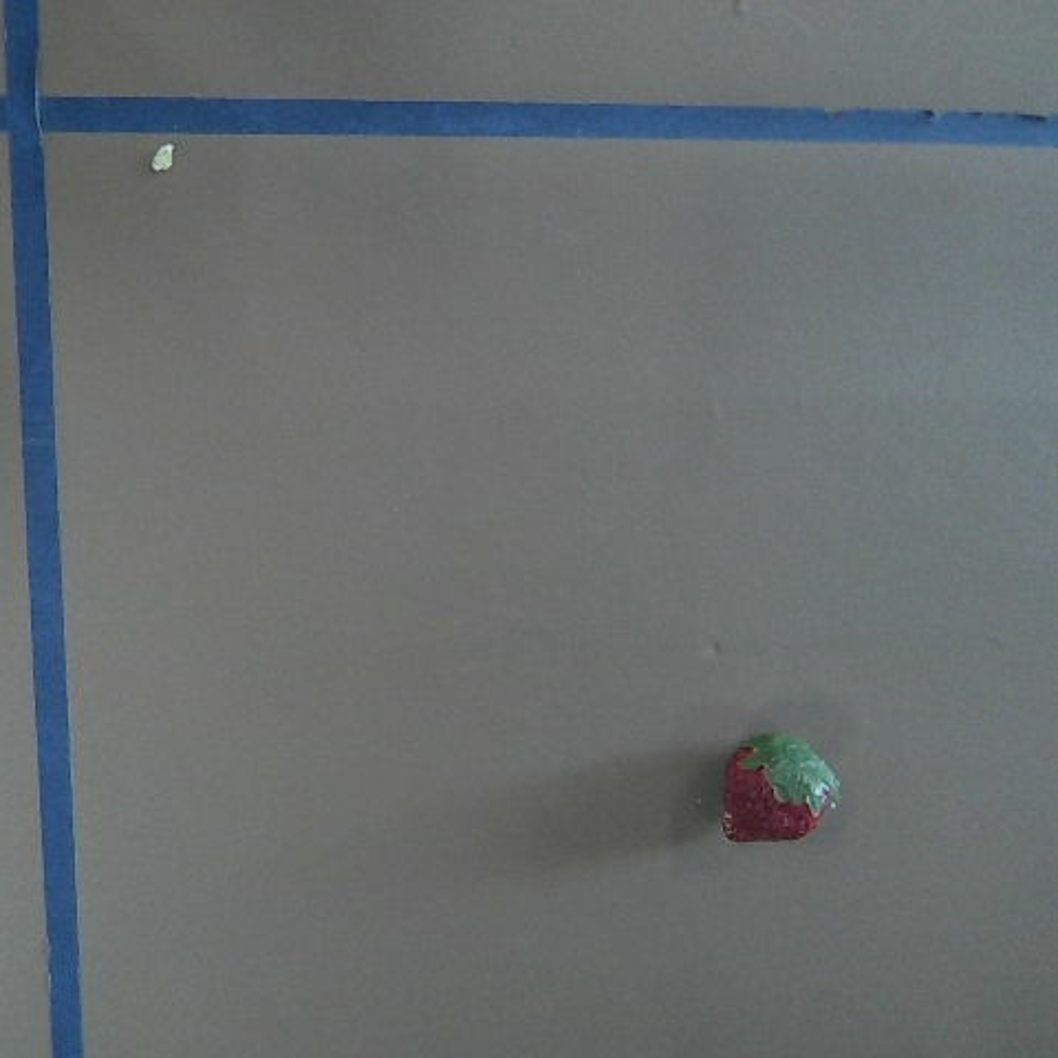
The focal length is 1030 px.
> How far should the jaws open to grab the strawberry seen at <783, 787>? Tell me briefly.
The breadth of the strawberry seen at <783, 787> is about 0.033 meters.
